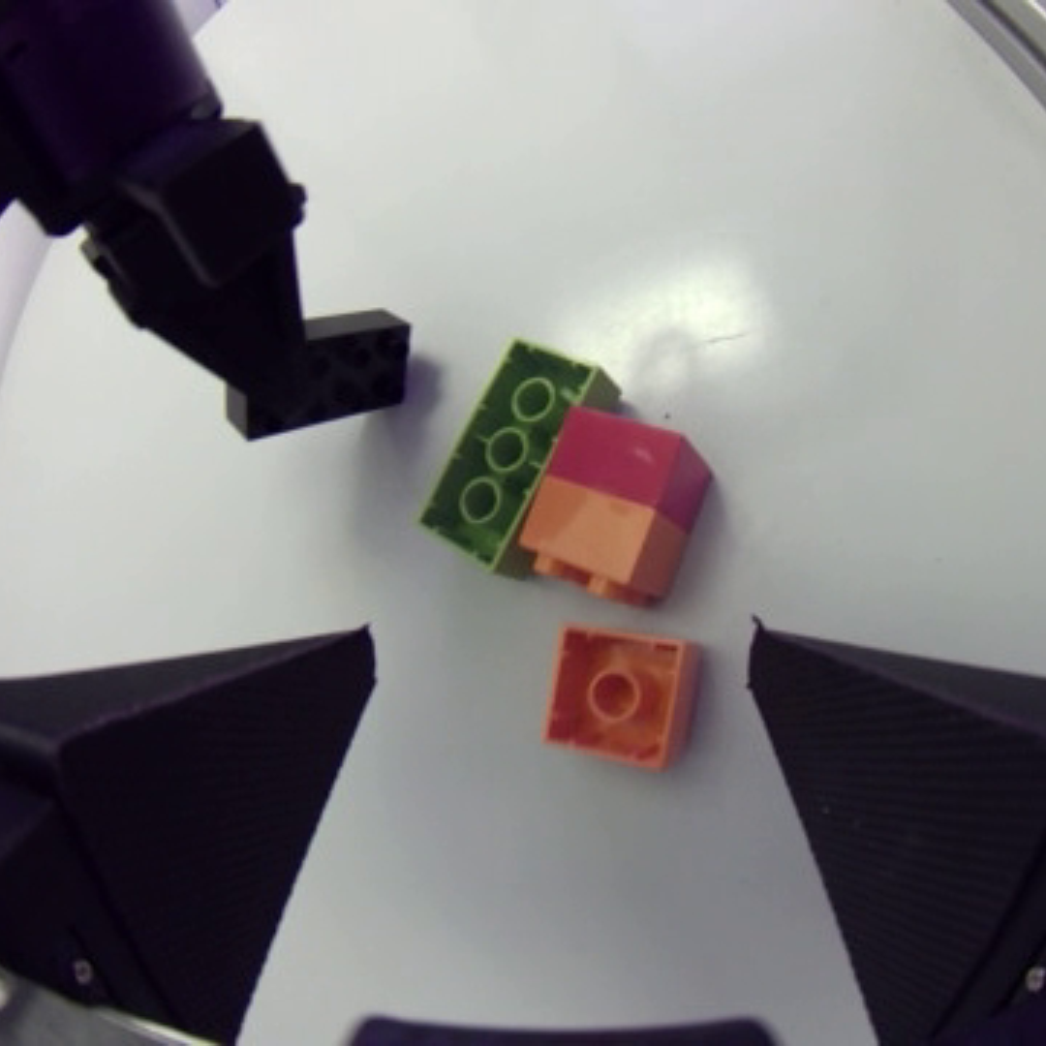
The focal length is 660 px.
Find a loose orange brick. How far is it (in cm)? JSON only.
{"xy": [620, 698], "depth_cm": 15.5}
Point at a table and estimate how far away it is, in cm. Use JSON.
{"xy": [878, 233], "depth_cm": 17.4}
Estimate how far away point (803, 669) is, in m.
0.093
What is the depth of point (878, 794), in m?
0.070
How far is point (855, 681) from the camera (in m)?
0.078
